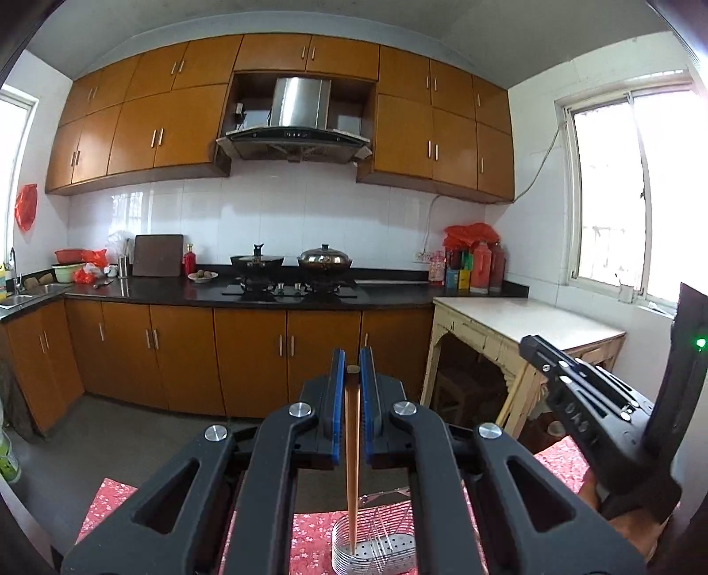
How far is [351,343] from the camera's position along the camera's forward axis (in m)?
1.410

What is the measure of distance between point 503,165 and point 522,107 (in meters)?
0.546

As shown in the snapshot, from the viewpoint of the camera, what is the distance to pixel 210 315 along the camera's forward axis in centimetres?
121.5

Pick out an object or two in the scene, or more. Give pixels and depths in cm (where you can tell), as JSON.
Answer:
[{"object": "red floral cloth", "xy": [111, 500]}, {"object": "sink", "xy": [18, 301]}, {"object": "kitchen counter", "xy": [398, 294], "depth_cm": 160.4}, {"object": "brown chopstick", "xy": [353, 451]}, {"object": "wire utensil basket", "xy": [376, 546]}, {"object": "cream side table", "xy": [531, 323], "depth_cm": 99.3}]

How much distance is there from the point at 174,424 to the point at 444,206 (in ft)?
7.912

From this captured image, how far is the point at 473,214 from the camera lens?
2074mm

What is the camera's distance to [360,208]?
73.33 inches

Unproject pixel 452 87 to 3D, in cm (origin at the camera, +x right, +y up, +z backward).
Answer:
(69.6, 140.9, -145.4)

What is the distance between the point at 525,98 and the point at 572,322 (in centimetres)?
166.5

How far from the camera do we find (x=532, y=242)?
1582mm

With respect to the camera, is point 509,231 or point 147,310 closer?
point 147,310

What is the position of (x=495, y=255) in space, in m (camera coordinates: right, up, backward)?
(1.018, 0.227, -1.766)

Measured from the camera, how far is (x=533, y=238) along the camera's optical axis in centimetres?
156.9

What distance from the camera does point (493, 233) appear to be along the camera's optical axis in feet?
6.238

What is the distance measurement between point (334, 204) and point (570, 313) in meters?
1.661

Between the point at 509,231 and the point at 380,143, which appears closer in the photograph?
the point at 380,143

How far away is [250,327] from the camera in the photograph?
1.273 meters

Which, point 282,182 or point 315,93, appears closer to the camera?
point 315,93
